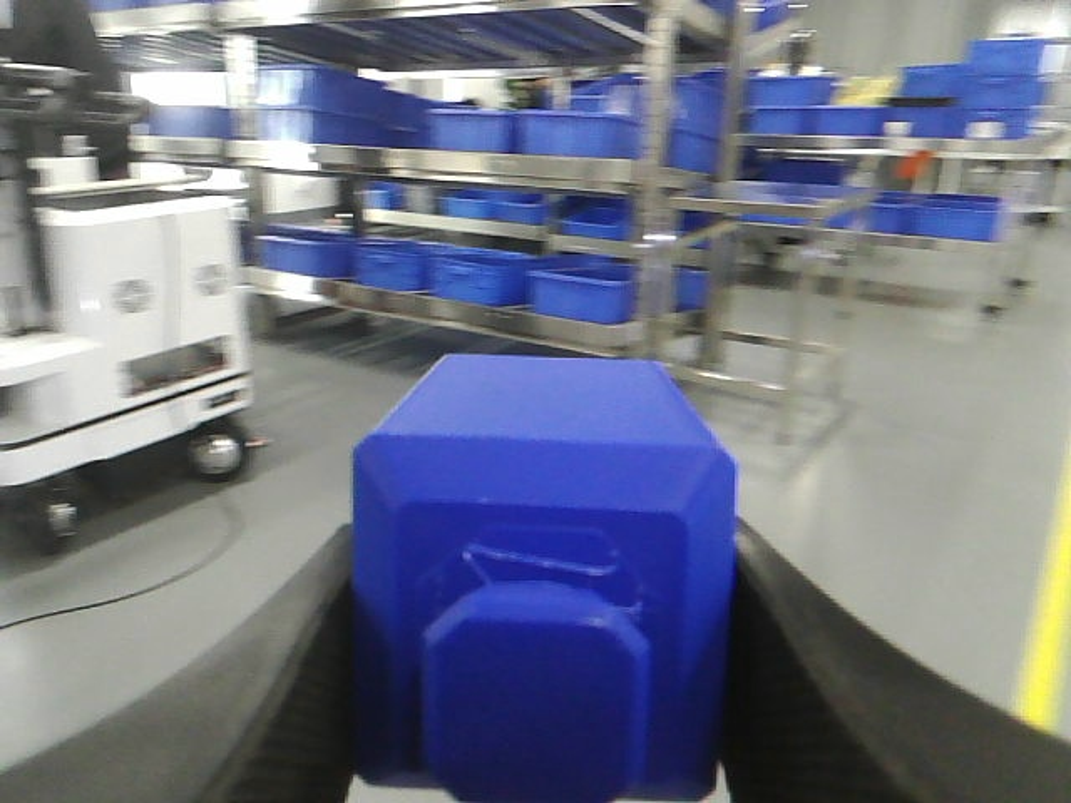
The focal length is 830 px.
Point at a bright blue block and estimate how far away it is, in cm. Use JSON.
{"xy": [526, 480], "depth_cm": 9.9}
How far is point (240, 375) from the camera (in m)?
2.408
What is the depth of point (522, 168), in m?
2.762
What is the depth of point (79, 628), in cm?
178.6
